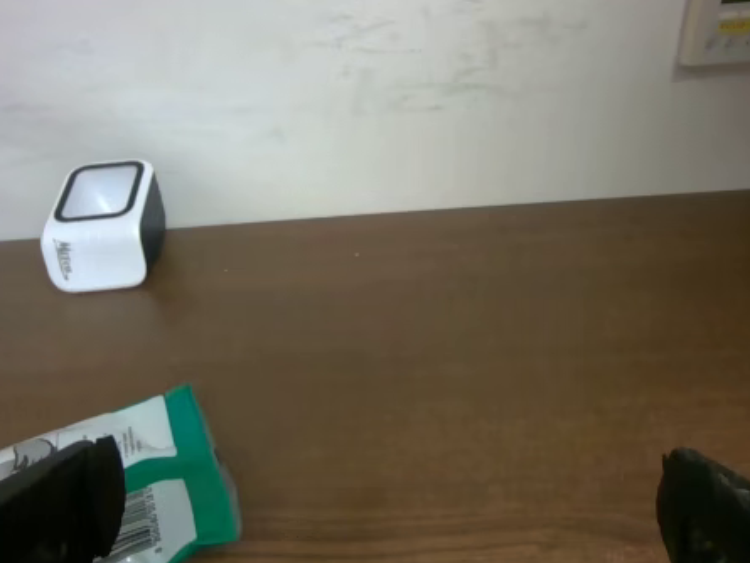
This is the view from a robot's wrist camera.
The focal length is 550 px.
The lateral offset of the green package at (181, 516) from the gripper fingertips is 9.8 cm left.
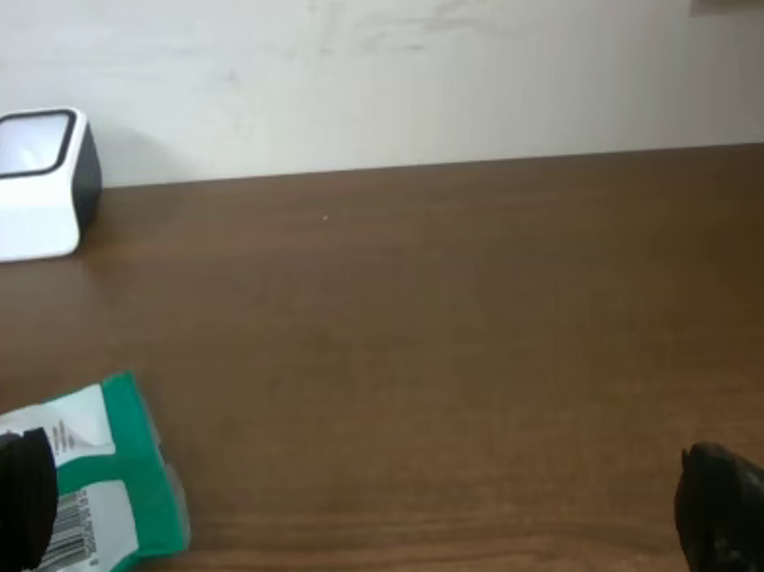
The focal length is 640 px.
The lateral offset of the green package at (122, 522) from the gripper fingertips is 9.8 cm left.
